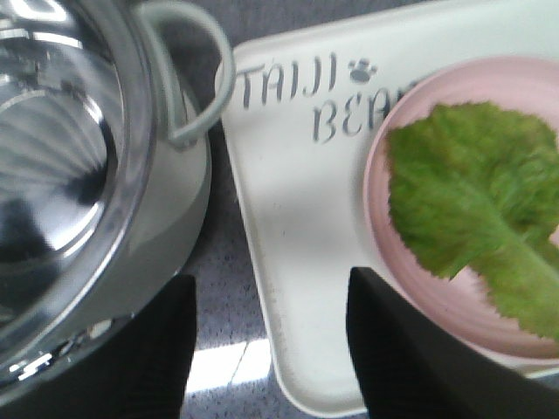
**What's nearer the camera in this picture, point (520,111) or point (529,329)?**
Point (529,329).

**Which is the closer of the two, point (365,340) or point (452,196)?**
Point (365,340).

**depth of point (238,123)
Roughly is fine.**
32 cm.

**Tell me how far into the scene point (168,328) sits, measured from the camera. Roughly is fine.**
9 cm.

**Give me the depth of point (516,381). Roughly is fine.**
7 cm.

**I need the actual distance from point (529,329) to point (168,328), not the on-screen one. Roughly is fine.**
26 cm.

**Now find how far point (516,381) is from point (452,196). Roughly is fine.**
23 cm.

